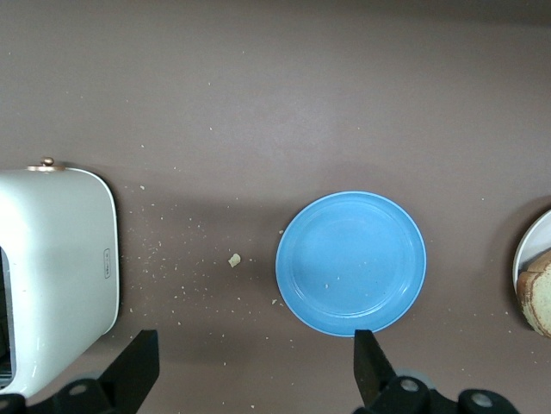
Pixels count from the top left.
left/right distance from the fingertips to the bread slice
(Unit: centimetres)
right 34 centimeters
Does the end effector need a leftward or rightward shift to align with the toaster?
left
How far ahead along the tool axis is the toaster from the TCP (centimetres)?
17 centimeters
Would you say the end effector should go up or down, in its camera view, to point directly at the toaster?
up
